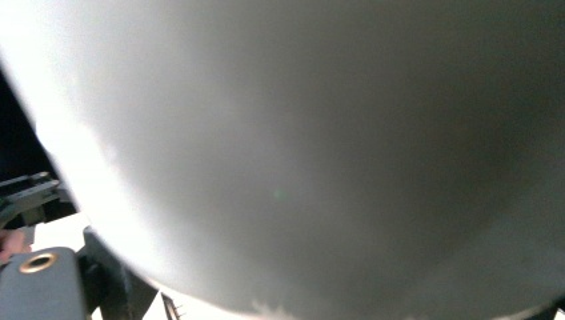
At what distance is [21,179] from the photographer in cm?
33.0

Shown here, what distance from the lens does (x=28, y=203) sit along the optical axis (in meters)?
0.315

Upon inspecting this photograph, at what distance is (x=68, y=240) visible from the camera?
411 mm

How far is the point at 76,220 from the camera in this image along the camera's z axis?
1.460 ft

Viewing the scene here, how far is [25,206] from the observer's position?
0.313 meters
